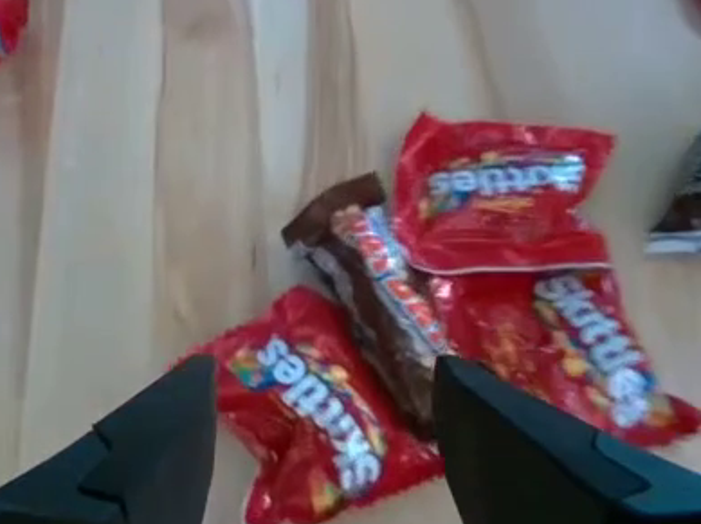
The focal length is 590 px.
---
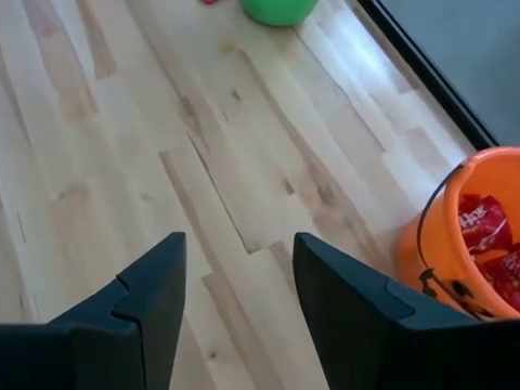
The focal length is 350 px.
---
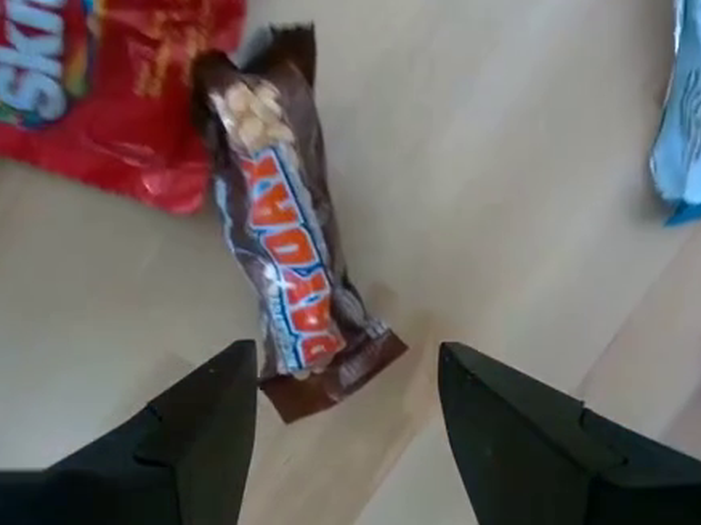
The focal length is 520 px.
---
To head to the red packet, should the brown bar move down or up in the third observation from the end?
down
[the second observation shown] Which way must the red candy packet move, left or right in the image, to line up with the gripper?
left
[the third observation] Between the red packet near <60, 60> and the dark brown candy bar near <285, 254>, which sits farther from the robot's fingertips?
the red packet
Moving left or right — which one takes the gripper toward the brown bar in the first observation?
right
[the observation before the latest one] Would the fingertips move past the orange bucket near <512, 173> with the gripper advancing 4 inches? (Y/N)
N
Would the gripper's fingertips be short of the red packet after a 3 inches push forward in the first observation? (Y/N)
N
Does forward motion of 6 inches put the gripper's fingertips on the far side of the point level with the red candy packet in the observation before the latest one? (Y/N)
N
